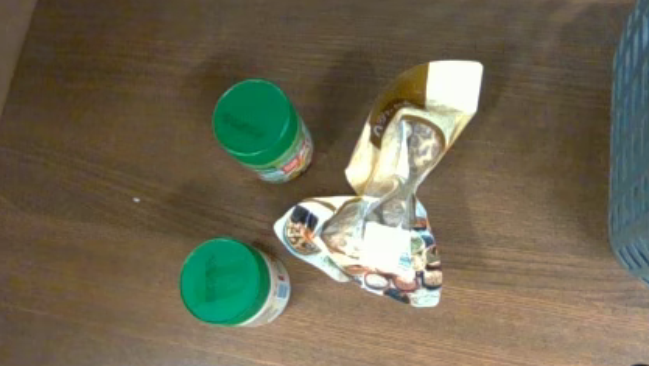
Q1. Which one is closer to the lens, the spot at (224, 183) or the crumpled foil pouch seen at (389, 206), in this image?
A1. crumpled foil pouch seen at (389, 206)

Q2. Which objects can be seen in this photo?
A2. Two jars with green lids, a crumpled printed wrapper and part of a grey basket-like container are on a brown wood-grain surface.

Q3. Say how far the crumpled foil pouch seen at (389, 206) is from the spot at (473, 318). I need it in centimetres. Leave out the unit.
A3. 11.9

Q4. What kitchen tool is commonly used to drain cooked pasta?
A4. A colander

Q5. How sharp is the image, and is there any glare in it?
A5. The image is somewhat soft, with bright glare on the shiny wrapper.

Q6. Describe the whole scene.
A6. The camera looks down at a brown wood-grain surface. Two green-lidded jars stand on the left, and a twisted, shiny wrapper with food pictures lies near the middle. Part of a grey container with a perforated side shows at the right edge.

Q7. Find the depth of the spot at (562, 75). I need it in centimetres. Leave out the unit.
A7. 45.2

